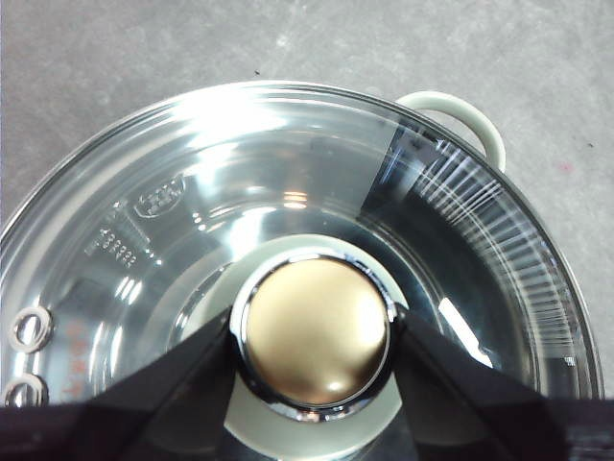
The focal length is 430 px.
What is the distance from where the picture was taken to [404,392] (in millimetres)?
110

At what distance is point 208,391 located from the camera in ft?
0.320

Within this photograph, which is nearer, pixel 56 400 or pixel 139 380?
pixel 139 380

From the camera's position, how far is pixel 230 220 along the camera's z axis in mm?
246

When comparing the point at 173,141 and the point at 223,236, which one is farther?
the point at 223,236

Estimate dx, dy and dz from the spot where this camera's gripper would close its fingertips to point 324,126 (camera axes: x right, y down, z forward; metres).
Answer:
(0.005, -0.079, 0.086)

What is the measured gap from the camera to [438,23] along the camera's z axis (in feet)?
1.365

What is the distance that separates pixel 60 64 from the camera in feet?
1.166

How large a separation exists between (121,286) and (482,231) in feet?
0.589

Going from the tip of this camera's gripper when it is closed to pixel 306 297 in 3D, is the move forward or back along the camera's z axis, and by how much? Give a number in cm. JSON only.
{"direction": "back", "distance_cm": 2.4}

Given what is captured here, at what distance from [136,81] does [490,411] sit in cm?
36.8

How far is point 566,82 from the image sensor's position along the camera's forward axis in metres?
0.408

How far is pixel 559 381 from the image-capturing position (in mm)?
185

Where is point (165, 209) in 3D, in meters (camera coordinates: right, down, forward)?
(-0.075, -0.011, 0.220)

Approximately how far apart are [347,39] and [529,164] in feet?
0.637

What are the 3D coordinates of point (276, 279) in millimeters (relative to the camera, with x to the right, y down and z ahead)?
(-9, 12, 110)

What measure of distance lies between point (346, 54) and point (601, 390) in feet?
1.063

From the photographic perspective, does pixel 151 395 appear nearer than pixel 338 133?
Yes

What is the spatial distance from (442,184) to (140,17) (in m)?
0.314

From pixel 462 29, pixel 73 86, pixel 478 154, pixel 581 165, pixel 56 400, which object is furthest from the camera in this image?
pixel 462 29

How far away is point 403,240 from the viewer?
0.818 ft

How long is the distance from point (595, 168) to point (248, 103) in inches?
12.72

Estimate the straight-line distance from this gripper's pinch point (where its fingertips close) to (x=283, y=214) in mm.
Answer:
126

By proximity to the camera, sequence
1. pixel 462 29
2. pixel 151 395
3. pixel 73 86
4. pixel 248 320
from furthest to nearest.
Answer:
1. pixel 462 29
2. pixel 73 86
3. pixel 248 320
4. pixel 151 395

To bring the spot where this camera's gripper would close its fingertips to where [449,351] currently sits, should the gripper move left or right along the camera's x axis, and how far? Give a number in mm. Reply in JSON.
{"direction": "right", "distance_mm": 31}

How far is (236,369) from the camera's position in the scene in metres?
0.118

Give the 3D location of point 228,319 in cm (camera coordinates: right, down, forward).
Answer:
(-2.3, 2.4, 11.9)
